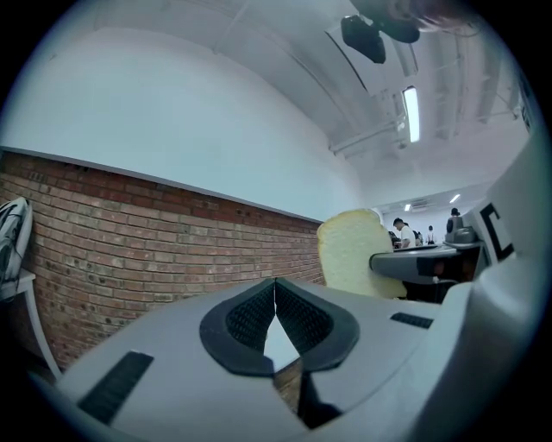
Q: Need depth of the bread at (350,257) from the camera. [mm] Reply in plain English.
A: The bread at (350,257) sits about 165 millimetres away.
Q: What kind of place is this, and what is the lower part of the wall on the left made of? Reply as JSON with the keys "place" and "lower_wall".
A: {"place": "indoor room", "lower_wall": "brick"}
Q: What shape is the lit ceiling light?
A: A long, thin rectangle
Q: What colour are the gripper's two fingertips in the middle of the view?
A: Black
